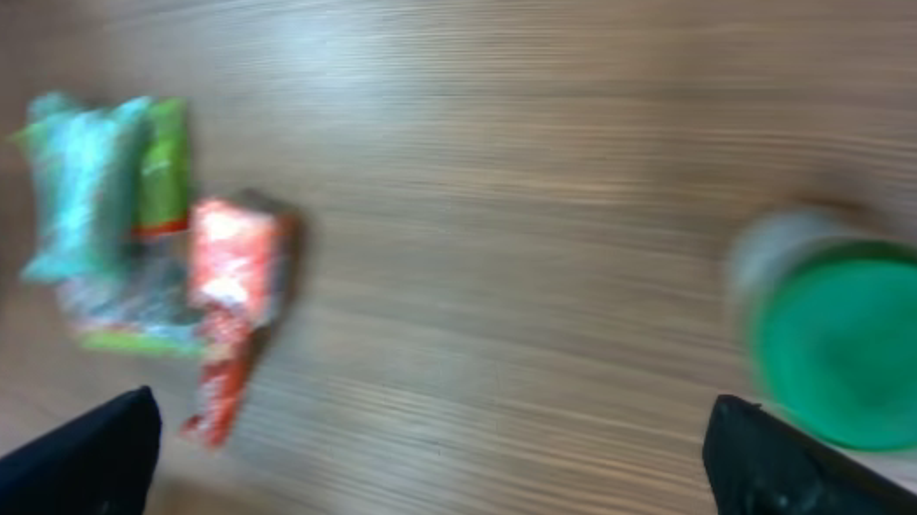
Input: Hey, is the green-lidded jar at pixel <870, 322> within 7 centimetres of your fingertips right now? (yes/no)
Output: no
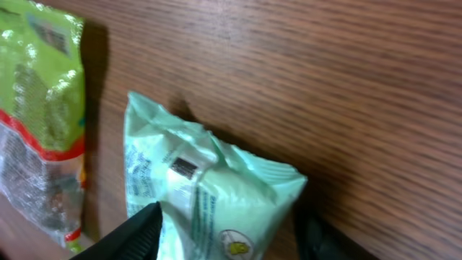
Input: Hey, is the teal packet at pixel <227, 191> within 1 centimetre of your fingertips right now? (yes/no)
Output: no
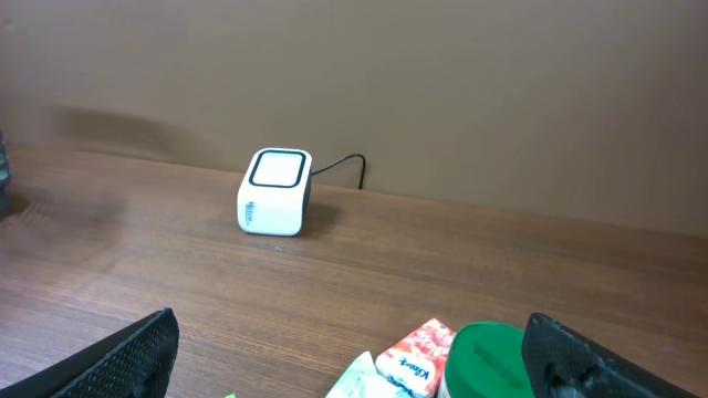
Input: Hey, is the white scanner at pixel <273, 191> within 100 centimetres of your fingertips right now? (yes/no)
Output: yes
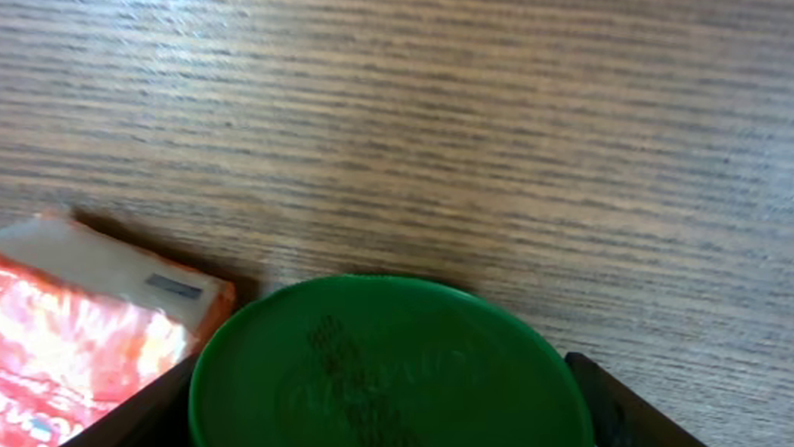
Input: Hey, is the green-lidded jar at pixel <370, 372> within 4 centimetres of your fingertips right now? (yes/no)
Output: yes
